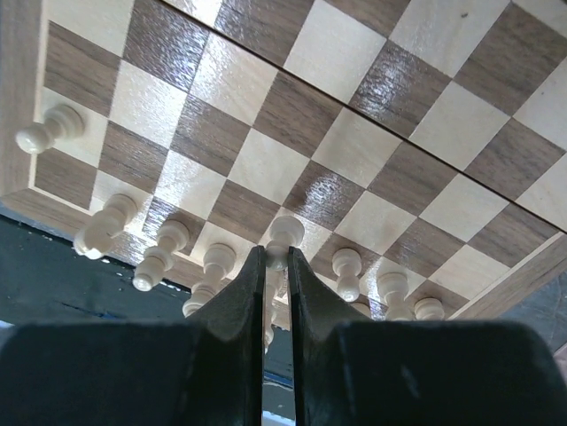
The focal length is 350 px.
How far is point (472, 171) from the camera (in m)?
0.155
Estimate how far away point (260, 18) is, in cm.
13.1
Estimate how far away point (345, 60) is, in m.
0.136
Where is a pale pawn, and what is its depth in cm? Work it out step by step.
Pixel: (172, 239)
Edge pixels: (148, 248), (172, 264)
Span in pixels = √((172 − 148)² + (264 − 248)²) = 29 px
Physical span ≈ 1.4 cm
Distance from the camera = focal length × physical span / span in pixels = 350 × 1.4 / 29 = 16.9 cm
